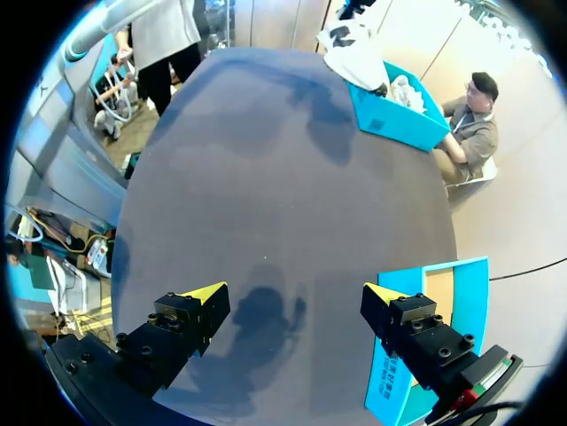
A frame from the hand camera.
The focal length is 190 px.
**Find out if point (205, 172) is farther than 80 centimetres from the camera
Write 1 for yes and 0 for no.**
0

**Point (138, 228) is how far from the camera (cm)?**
Close to 32.1 centimetres.

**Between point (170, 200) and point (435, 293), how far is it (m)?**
It comes to 0.708 metres.

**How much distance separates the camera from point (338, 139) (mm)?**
Depth: 472 millimetres.

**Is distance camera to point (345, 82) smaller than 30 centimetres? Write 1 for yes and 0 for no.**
0

